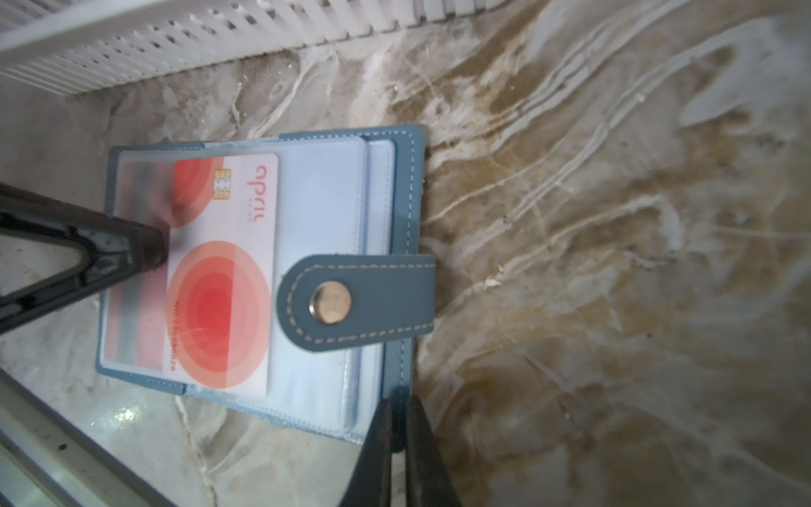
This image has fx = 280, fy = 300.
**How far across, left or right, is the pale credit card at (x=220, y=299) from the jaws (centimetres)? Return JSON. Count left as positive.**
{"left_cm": 6.9}

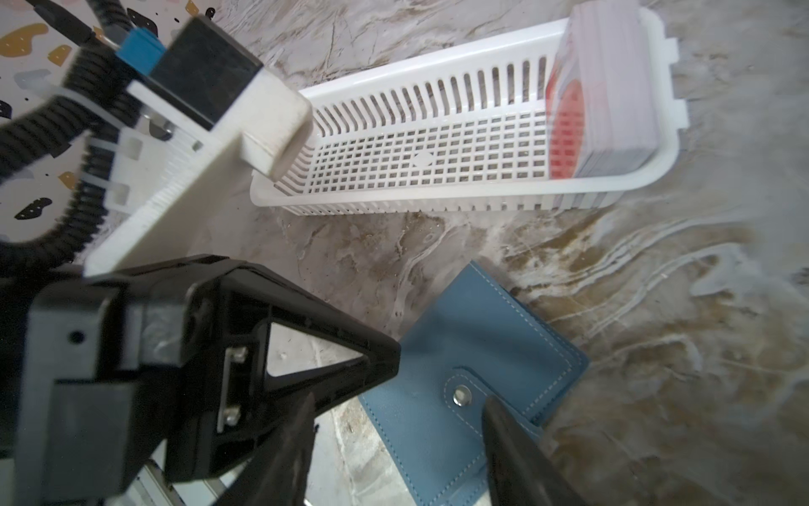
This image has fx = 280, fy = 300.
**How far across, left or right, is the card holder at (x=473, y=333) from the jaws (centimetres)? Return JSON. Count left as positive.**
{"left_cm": -4.3}

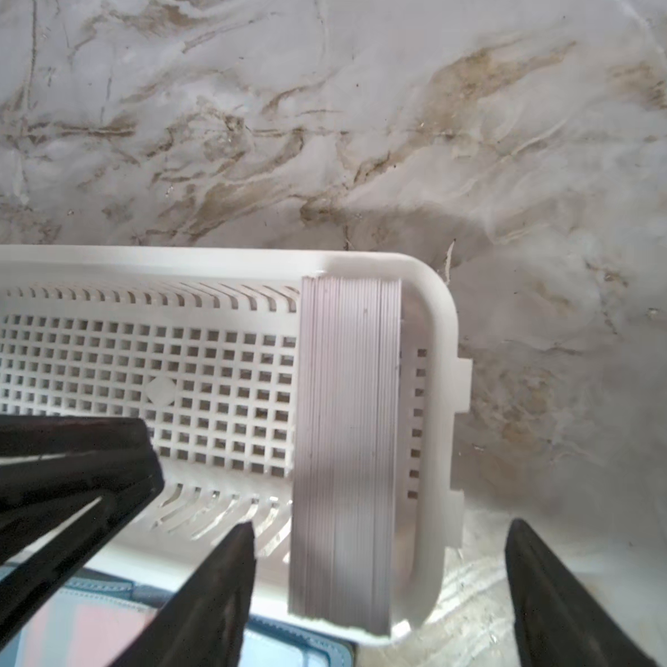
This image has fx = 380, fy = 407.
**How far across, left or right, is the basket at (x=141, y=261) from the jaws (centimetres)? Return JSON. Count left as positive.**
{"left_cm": 8.5}

